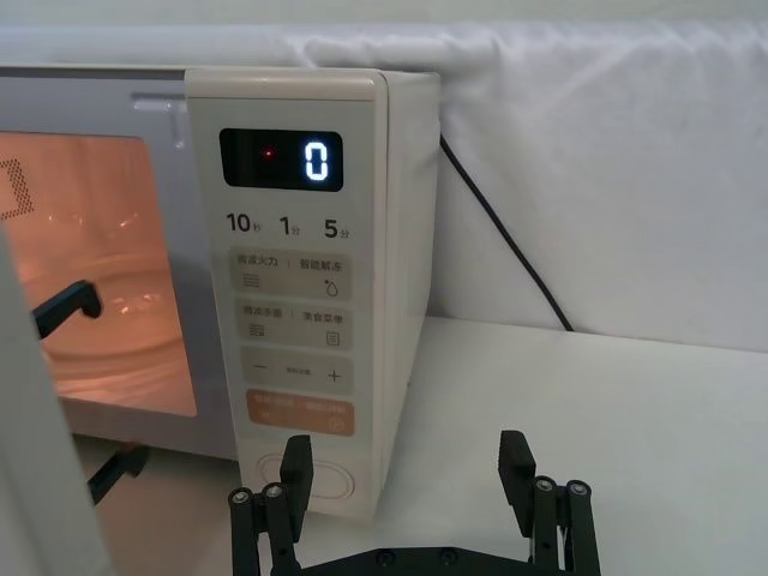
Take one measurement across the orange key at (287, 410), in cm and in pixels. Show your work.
Actual size: about 5.9 cm
Opposite edges: (247, 404), (354, 420)
Size in the image = sqrt((354 - 247)^2 + (420 - 404)^2) = 108 px
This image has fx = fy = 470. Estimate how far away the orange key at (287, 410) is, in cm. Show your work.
Distance from the camera = focal length * actual size / size in the image = 470 * 5.9 / 108 = 25.7 cm
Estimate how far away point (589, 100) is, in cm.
41.1
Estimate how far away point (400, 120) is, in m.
0.218
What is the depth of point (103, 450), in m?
0.344
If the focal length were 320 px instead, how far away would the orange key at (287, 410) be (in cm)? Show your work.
Distance from the camera = focal length * actual size / size in the image = 320 * 5.9 / 108 = 17.5 cm
